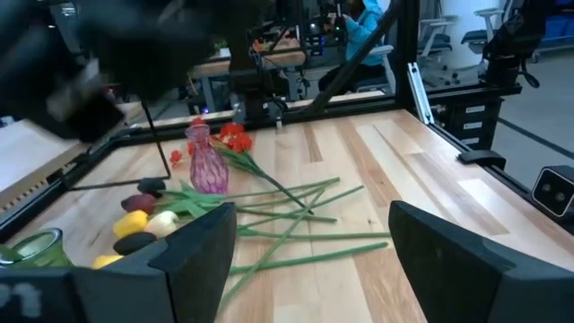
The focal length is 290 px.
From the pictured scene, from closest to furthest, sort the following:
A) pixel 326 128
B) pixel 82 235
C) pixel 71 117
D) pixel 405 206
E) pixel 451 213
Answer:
pixel 405 206
pixel 71 117
pixel 451 213
pixel 82 235
pixel 326 128

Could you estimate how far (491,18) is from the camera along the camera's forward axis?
3.33m

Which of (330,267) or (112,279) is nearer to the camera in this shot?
(112,279)

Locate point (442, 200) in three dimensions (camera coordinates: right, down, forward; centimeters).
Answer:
(20.4, 4.8, 38.3)

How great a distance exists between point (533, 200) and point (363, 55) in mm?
439

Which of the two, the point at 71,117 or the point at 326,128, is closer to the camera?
the point at 71,117

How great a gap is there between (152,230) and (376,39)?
1.901 ft

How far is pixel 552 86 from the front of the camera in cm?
319.4

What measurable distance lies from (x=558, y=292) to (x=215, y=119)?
77.4cm

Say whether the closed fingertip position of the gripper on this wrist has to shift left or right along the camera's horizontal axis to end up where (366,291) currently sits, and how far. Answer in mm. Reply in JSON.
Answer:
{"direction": "right", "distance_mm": 65}

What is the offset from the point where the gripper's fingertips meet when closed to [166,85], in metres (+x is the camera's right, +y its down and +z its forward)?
(-0.080, -0.064, 0.056)

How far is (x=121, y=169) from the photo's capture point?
610 mm

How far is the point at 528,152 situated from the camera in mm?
2092

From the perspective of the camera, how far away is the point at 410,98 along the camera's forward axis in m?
0.69

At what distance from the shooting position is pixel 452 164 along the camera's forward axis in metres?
0.46

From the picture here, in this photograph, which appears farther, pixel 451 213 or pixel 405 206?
pixel 451 213

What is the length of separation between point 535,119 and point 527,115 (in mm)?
113

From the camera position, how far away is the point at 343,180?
18.17 inches

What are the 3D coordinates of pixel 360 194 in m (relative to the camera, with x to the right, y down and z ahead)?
(0.104, 0.044, 0.423)

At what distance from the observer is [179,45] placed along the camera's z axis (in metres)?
0.14

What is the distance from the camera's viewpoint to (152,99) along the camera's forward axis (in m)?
0.18

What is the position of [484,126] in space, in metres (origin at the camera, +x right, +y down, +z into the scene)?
(0.493, -0.096, 0.724)

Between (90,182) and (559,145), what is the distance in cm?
282.5

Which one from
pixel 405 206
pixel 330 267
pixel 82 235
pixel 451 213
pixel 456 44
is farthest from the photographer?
pixel 456 44

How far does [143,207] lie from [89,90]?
29.4 cm

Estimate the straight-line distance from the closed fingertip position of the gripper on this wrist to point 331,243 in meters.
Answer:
0.25

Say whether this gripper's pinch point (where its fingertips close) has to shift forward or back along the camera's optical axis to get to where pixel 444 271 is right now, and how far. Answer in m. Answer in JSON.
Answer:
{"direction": "back", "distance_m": 0.035}
